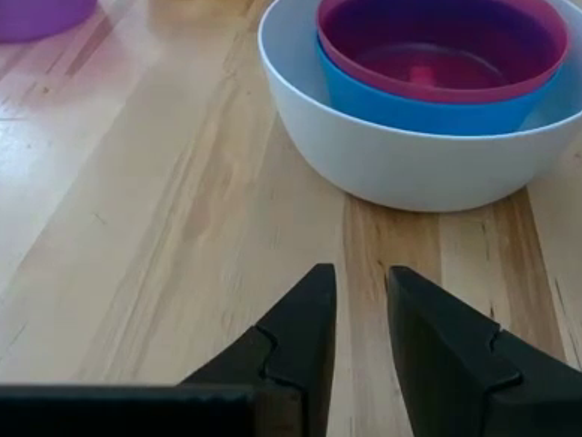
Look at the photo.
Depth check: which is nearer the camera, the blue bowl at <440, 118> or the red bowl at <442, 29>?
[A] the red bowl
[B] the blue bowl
B
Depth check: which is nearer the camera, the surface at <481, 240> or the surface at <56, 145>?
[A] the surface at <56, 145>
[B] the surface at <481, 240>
B
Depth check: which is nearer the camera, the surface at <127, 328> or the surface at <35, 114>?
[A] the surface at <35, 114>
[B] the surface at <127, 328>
B
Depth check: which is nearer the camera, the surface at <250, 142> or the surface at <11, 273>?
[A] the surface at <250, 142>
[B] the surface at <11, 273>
B
